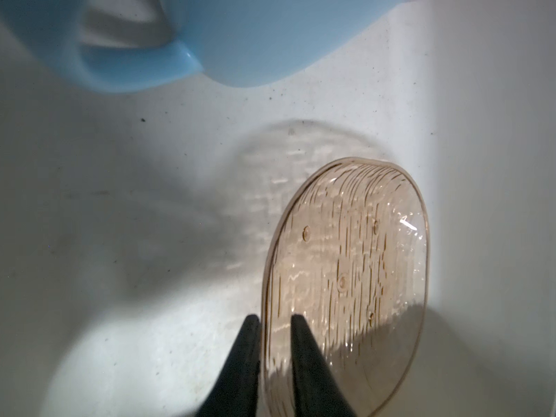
The straight-line distance between the plastic bin at pixel (x=111, y=216) and pixel (x=220, y=126) is 64 mm.
The direct distance between pixel (x=206, y=382) and the amber plate at pixel (x=345, y=274) works out to 101 mm.
Between the plastic bin at pixel (x=111, y=216) and the amber plate at pixel (x=345, y=274), the lens is nearest to the plastic bin.
Checking pixel (x=230, y=218) against pixel (x=358, y=235), the farther from the camera turns out to be pixel (x=358, y=235).
Subtracting the depth of pixel (x=206, y=382) from that of pixel (x=392, y=331) gives 52 mm.
The depth of pixel (x=401, y=39) is 166 mm.
